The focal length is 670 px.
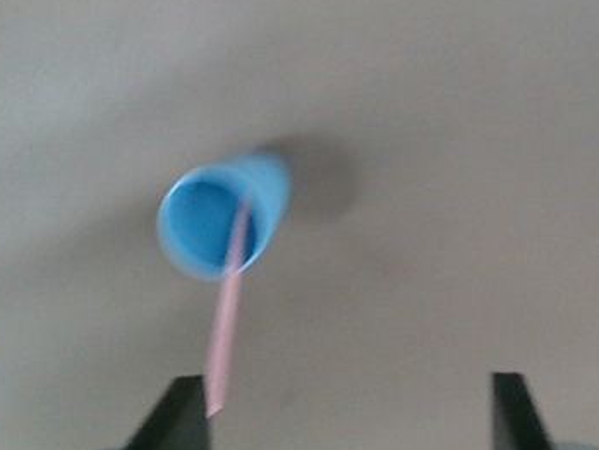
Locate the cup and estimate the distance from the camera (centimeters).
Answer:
(222, 217), 56.3 centimeters

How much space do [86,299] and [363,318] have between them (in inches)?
10.31

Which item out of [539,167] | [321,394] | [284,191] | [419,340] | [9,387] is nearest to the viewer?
[539,167]

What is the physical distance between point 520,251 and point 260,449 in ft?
1.056

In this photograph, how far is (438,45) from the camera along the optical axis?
50.6cm

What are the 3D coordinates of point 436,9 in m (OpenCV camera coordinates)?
(0.106, -0.168, 0.496)

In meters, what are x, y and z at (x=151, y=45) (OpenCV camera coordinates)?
(-0.122, -0.151, 0.565)

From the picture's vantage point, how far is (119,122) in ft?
1.956

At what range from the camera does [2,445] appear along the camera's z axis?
2.462 feet

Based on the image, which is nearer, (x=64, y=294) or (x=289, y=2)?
(x=289, y=2)

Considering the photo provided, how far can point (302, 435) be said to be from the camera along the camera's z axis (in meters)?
0.660

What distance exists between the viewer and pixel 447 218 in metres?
0.552

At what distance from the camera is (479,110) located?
20.25 inches

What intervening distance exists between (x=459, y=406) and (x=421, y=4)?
0.359 metres

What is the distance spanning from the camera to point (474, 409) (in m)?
0.607

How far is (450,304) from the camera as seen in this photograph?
0.578 m

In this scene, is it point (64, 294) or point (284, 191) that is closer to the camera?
point (284, 191)

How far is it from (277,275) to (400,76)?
0.210 meters
